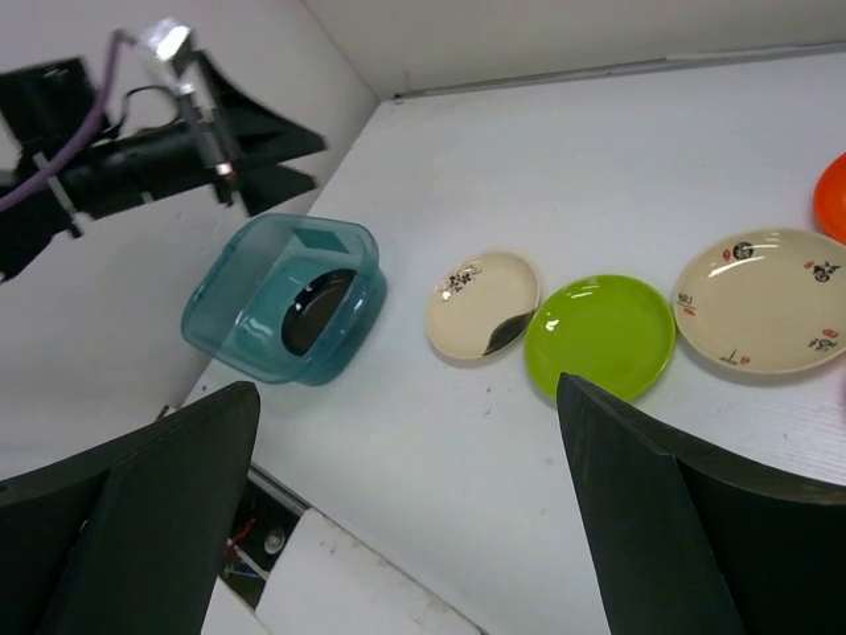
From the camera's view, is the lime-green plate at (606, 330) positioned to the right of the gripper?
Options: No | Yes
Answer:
Yes
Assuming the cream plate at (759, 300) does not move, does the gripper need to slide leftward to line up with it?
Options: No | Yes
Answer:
No
